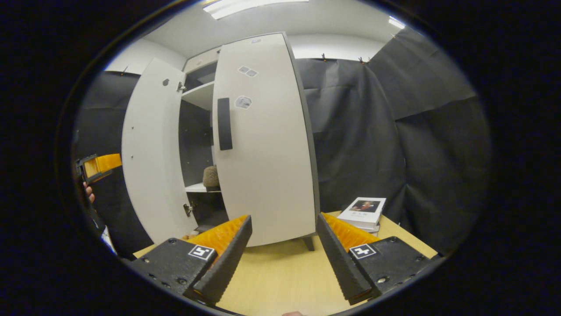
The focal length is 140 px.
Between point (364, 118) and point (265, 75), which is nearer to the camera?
point (265, 75)

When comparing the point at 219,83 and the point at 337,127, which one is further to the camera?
the point at 337,127

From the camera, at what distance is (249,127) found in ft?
1.135

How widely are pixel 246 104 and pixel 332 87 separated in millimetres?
794

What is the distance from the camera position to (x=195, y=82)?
51.2 cm

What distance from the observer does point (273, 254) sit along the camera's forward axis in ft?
1.367

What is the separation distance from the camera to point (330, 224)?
0.119 m

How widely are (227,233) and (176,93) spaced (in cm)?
63.1

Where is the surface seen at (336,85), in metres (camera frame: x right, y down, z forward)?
(0.399, -0.624, 0.820)

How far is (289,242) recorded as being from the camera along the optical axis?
48.7 cm

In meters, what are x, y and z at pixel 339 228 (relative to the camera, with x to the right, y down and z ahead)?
(0.054, 0.070, 0.109)

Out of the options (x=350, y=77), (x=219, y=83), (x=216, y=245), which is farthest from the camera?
(x=350, y=77)

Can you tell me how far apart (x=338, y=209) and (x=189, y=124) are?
42.82 inches

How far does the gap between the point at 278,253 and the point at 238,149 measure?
445 mm

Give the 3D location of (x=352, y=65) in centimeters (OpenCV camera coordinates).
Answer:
(59.8, -91.1, 79.1)

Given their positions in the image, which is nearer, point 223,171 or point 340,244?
point 340,244

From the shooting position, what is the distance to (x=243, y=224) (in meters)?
0.123

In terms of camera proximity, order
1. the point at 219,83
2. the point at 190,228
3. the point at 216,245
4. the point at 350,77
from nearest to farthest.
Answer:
1. the point at 216,245
2. the point at 219,83
3. the point at 190,228
4. the point at 350,77

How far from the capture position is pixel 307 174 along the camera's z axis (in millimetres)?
384

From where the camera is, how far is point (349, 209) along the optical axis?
57.4cm

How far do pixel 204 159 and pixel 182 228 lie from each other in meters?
0.403

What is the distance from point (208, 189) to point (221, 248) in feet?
1.192

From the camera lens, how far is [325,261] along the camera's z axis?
32.8cm
